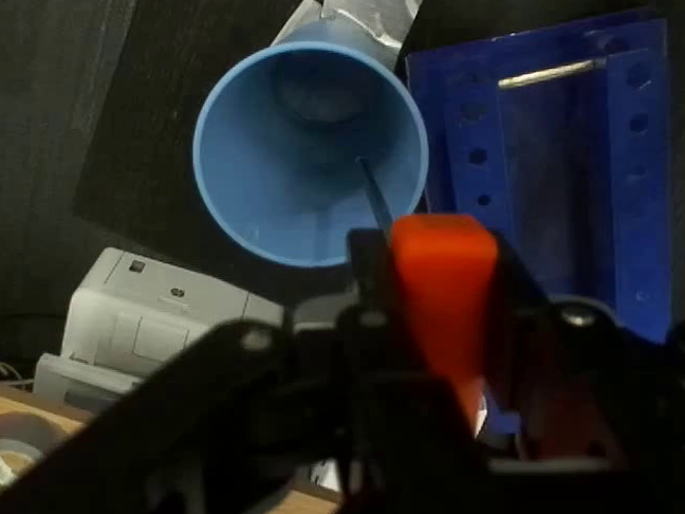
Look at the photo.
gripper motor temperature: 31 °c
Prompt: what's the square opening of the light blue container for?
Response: the light blue container's opening is actually round, not square, and its purpose isn't clear from the photo.

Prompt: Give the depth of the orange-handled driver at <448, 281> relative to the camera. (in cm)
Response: About 15.1 cm from the camera.

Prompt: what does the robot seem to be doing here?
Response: putting a tool into a cup, or taking it out

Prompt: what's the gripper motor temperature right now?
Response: 31 °c

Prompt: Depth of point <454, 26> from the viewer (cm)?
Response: 44.1 cm.

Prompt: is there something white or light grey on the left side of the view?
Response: yes, there's a pale boxy device toward the lower left.

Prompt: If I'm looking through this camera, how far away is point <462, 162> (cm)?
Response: Roughly 42.3 cm.

